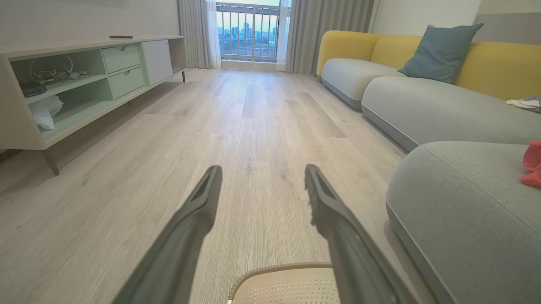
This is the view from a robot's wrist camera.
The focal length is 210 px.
- For my depth test, please say which of the spot at pixel x=54, y=195 and the spot at pixel x=333, y=133 is the farther object. Tell me briefly.
- Farther: the spot at pixel x=333, y=133
- Could you estimate how far the spot at pixel x=142, y=176 is from the camera? Tell me briefly.
- Close to 0.92m.
- Can you measure the spot at pixel x=197, y=65 to the spot at pixel x=242, y=31? Tell me briefly.
- Around 0.91m.
- camera to the spot at pixel x=252, y=95 distance pls
Tell me briefly.
- Close to 2.14m.
- Which one's further back, the spot at pixel x=167, y=197 or the spot at pixel x=242, y=31? Tell me briefly.
- Looks like the spot at pixel x=242, y=31.
- Estimate how far the spot at pixel x=252, y=95 lies from the spot at pixel x=333, y=133 in the physical scene. Answer in a sentence.
- That's roughly 1.04m.
- Checking: how far is the spot at pixel x=197, y=65 from my camera right now? Tell me briefly.
- About 3.28m.
- I'm wondering how far the spot at pixel x=142, y=176 is from the spot at pixel x=54, y=195. Tell me briefly.
- ~0.31m
